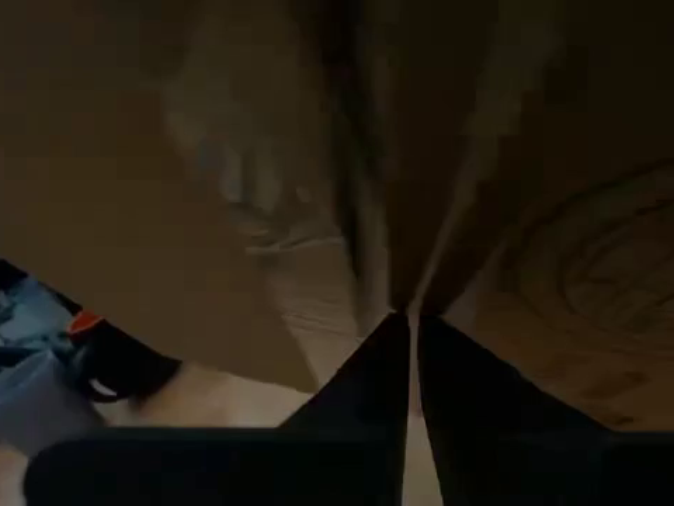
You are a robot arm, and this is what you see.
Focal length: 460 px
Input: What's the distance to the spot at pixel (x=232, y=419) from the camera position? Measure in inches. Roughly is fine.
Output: Close to 16 inches.
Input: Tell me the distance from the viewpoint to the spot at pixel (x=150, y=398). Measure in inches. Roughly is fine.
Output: It's 20 inches away.
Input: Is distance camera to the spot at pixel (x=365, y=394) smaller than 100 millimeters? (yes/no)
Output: yes
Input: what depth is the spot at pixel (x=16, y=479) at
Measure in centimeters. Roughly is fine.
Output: The depth is 50 centimeters.
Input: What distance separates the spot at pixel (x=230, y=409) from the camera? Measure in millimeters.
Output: Around 424 millimeters.
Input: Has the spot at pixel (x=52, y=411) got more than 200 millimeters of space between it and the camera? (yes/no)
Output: yes
